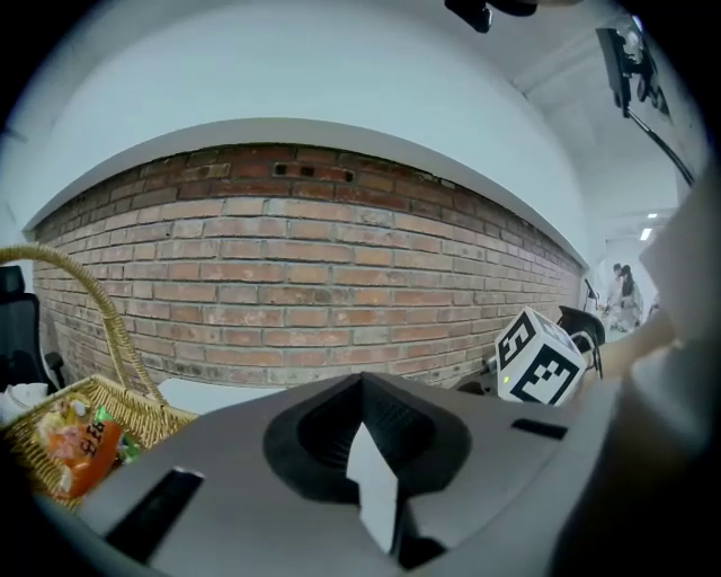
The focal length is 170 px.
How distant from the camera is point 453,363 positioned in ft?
1.965

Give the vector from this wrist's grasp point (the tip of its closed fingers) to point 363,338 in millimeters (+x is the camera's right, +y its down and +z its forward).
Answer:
(3, 90, 381)

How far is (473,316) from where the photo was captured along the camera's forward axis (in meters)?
0.608

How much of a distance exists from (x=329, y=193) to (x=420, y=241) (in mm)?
314

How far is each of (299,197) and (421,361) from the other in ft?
2.118

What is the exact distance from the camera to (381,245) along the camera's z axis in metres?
0.485

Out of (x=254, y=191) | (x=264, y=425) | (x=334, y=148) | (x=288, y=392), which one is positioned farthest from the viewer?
(x=334, y=148)

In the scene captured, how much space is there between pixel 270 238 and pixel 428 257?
0.475 meters

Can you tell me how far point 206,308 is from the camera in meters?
0.371

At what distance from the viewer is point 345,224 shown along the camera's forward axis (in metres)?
0.455

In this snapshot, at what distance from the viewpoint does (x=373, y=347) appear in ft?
1.646

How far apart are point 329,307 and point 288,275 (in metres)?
0.137

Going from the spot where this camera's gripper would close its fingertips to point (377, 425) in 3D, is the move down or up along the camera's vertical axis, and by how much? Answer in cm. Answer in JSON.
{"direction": "down", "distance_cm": 2.4}

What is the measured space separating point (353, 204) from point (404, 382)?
0.472 metres

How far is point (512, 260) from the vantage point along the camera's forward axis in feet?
2.182

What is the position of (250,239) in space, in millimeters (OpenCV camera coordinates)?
(-285, -133, 393)

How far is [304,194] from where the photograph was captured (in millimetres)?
418

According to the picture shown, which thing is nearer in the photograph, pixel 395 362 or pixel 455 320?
pixel 395 362

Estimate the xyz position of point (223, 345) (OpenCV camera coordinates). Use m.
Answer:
(-0.378, 0.154, 0.389)

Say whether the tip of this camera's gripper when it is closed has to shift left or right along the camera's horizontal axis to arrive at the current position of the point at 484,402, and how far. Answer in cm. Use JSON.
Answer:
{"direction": "right", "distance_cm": 4.6}

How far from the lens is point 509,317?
68.9 cm

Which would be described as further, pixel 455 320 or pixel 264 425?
pixel 455 320

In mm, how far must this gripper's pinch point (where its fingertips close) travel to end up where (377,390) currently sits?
24

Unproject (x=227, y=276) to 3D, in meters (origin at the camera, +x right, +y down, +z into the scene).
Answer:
(-0.349, -0.036, 0.383)

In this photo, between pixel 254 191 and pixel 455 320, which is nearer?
pixel 254 191

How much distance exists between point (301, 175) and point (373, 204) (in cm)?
22.3

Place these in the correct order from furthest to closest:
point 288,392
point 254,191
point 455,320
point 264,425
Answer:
point 455,320 → point 254,191 → point 288,392 → point 264,425
